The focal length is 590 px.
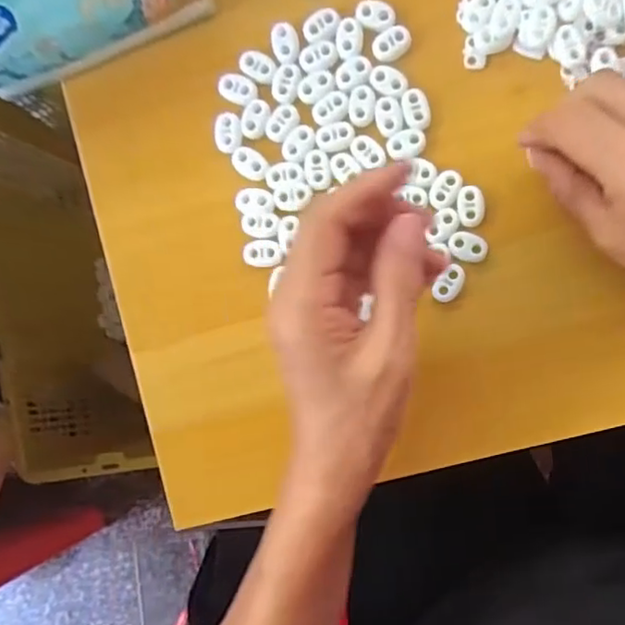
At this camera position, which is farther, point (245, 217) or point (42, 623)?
point (42, 623)

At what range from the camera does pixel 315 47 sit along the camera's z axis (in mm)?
370

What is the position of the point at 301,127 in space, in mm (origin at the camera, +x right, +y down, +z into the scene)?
(0, -102, 367)

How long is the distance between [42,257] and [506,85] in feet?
2.18

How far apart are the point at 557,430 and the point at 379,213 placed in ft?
0.58

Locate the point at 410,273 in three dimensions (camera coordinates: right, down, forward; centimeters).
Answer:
(4.5, -1.5, 25.7)

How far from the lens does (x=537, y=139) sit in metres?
0.29

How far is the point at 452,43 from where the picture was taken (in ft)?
1.16

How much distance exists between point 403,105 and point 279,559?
0.26 metres

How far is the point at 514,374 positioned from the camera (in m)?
0.34

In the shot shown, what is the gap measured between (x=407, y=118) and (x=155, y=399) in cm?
22.5

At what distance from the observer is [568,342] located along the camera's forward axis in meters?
0.33

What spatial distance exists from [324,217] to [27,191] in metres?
0.69

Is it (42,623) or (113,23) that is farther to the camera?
(42,623)

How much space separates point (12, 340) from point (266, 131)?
52.4 cm

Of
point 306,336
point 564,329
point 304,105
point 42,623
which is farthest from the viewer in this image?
point 42,623

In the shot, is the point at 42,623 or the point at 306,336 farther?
the point at 42,623

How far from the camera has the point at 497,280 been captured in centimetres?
33.6

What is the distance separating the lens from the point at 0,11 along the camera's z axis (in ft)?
1.19

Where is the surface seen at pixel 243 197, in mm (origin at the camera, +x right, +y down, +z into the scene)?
(-34, -62, 370)

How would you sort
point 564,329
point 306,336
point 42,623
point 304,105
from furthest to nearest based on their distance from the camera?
point 42,623 > point 304,105 > point 564,329 > point 306,336

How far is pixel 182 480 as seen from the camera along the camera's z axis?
379mm

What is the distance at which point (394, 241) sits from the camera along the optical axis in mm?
256
